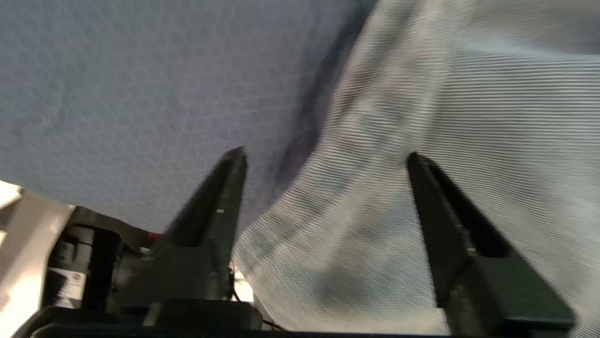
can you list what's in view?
grey fabric, darker bluish fabric, black gripper fingers

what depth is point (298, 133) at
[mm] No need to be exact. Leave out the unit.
176

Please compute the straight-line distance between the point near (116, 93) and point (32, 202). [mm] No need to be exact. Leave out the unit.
585

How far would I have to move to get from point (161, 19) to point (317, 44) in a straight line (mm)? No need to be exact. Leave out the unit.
81

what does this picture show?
a close, blurry view of a black gripper's two fingers over a lighter grey fabric lying next to a darker bluish one.

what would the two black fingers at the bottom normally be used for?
they're for gripping and picking things up.

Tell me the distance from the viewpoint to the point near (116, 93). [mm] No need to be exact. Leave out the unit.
161

